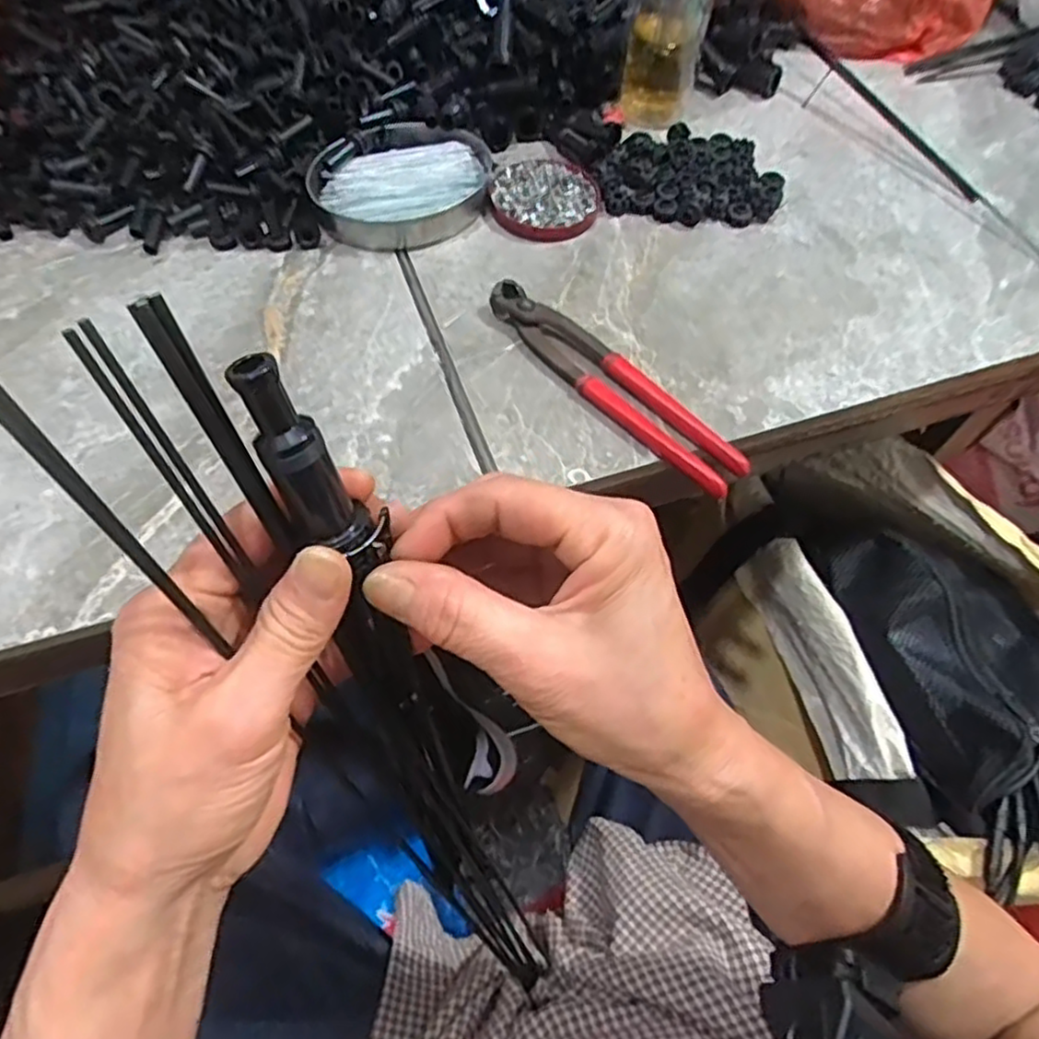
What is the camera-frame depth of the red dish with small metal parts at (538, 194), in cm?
53.8
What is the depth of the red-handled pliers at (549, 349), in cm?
44.2
